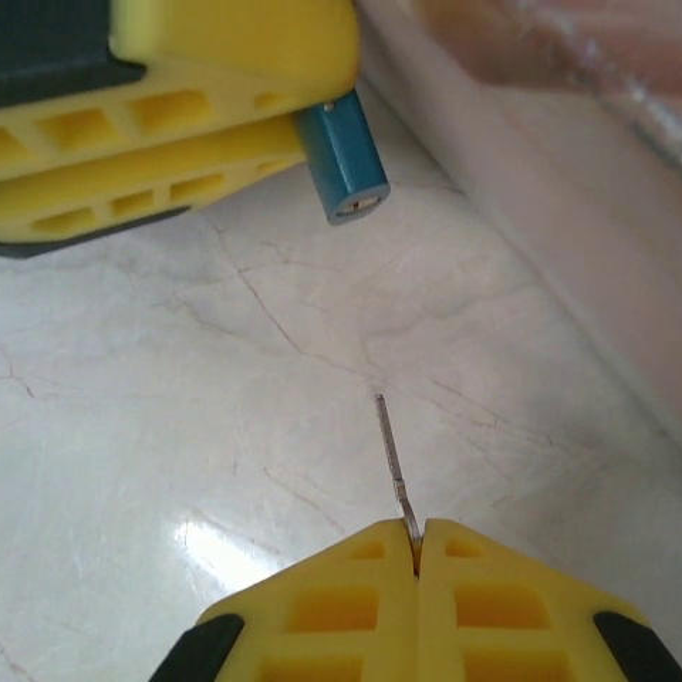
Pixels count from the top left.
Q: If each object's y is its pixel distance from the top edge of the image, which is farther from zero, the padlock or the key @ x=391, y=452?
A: the key
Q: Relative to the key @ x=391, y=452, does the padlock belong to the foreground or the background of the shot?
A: the foreground
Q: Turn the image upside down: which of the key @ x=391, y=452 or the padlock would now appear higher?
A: the key
